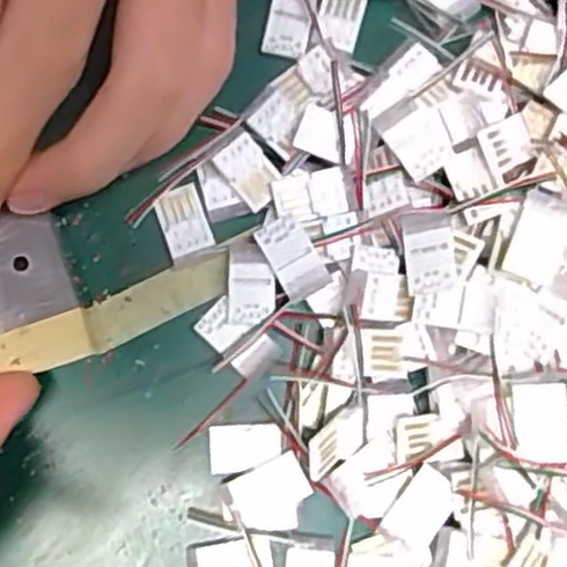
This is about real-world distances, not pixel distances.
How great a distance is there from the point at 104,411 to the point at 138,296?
0.029 m

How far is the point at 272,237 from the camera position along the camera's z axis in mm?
194

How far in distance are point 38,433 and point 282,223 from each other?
0.078 metres

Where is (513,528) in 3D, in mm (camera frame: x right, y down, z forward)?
(52, 55, 184)

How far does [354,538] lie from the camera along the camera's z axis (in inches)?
7.55

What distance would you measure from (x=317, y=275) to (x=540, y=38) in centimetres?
8.3

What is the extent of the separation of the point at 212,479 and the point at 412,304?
0.208 feet

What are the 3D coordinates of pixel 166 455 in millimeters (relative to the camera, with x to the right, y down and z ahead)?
(-28, 42, 194)

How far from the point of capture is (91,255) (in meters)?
0.200

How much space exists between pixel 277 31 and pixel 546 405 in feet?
0.370

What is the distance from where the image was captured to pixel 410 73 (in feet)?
0.659

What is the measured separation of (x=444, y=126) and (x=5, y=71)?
0.102 meters

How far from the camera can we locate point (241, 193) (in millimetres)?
198

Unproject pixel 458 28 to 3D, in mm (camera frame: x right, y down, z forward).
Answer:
(45, -65, 207)

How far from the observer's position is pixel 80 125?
0.556ft

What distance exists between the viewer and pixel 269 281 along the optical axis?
19.4cm

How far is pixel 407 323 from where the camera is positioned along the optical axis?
0.191 meters

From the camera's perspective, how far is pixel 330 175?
0.644 ft
